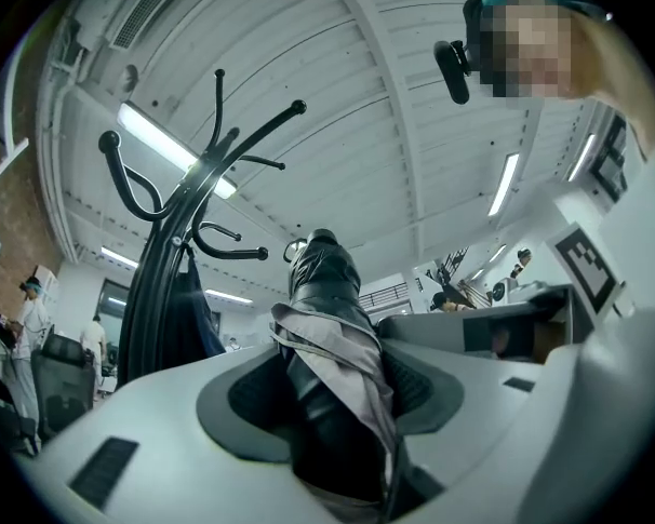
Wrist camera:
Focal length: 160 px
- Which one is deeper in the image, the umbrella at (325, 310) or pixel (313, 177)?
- The more distant is pixel (313, 177).
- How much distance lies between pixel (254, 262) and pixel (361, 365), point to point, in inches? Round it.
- Just about 127 in.
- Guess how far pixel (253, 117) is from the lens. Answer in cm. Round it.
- About 105 cm from the camera.
